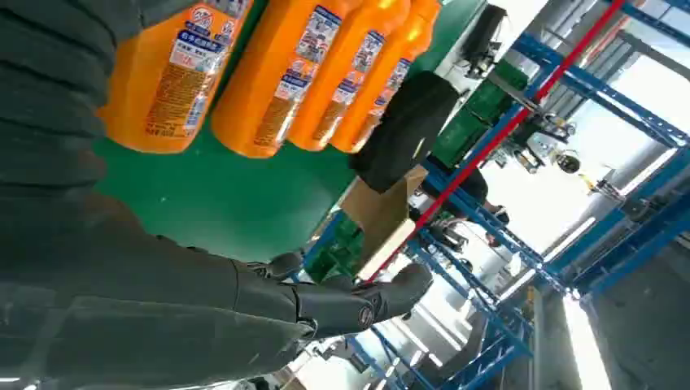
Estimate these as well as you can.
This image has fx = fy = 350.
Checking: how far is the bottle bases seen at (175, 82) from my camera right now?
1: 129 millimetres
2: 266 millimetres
2
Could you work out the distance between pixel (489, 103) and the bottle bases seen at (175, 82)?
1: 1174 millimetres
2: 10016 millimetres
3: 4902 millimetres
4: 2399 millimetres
4
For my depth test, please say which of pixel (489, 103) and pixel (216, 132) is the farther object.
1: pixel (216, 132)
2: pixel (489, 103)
2
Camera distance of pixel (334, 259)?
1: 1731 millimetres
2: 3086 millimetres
2
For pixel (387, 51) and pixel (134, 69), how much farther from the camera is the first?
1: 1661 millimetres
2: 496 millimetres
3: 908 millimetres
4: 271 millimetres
4
